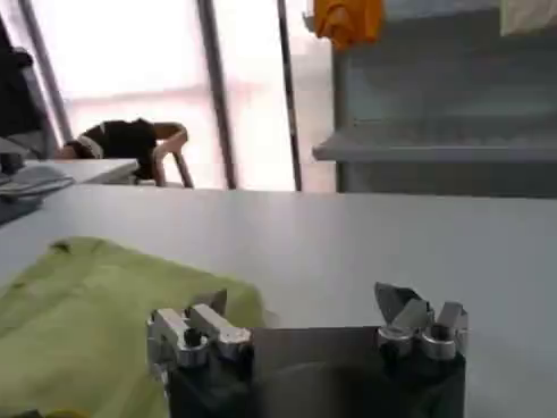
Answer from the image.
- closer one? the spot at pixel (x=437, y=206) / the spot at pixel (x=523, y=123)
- the spot at pixel (x=437, y=206)
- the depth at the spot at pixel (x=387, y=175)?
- 1.44 meters
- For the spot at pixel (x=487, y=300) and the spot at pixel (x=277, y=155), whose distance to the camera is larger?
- the spot at pixel (x=277, y=155)
